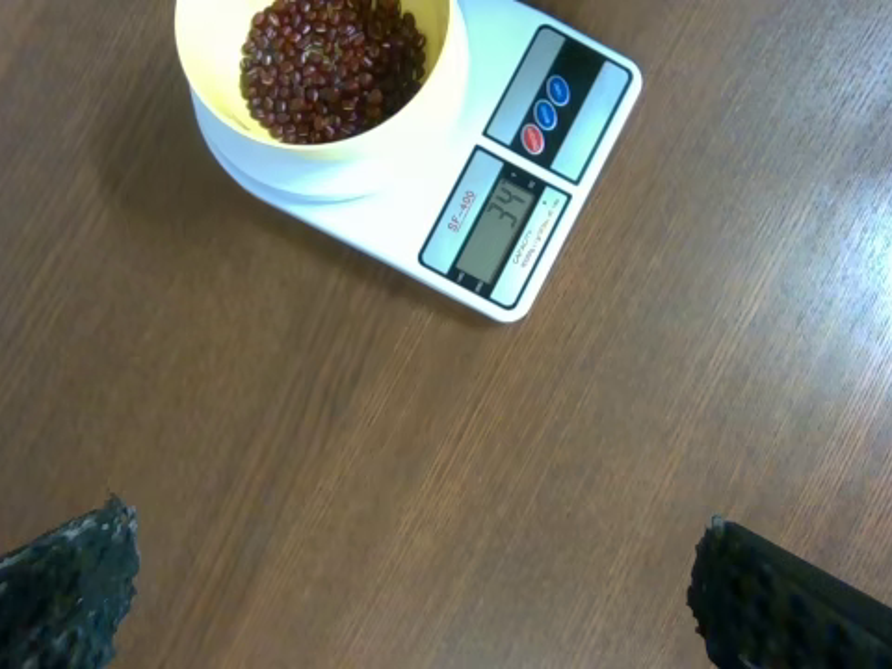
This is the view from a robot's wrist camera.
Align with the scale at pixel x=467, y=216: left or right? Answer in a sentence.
With respect to the fingers, the scale at pixel x=467, y=216 is located on the right.
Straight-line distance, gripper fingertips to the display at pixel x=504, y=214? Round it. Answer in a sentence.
The straight-line distance between the gripper tips and the display at pixel x=504, y=214 is 24 centimetres.
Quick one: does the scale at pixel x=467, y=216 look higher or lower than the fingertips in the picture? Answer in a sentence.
In the picture, the scale at pixel x=467, y=216 appears higher than the fingertips.
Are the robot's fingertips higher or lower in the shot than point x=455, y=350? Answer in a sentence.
The robot's fingertips are lower in the shot.
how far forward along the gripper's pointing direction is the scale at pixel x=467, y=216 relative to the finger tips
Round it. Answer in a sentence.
The axial distance from the jaws to the scale at pixel x=467, y=216 is 23 centimetres.
